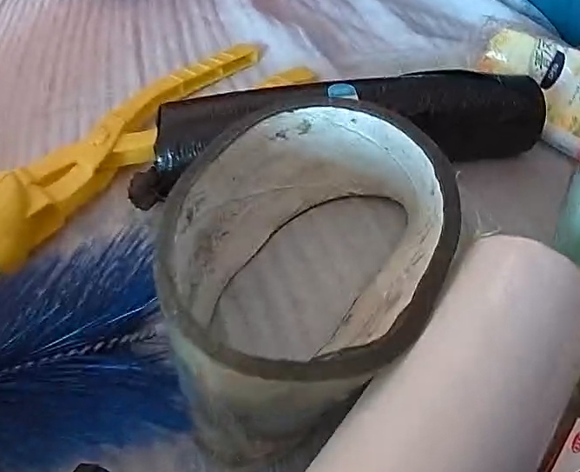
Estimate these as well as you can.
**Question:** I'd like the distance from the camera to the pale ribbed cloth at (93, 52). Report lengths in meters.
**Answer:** 0.292m

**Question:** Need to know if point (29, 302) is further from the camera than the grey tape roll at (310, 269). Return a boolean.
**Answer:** false

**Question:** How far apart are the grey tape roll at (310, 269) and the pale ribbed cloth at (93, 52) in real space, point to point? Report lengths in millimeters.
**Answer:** 210mm

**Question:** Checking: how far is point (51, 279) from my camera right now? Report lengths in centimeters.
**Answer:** 14.8cm

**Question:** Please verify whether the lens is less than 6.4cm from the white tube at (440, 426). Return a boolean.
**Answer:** false

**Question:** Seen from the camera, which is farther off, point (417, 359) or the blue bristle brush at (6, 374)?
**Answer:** the blue bristle brush at (6, 374)

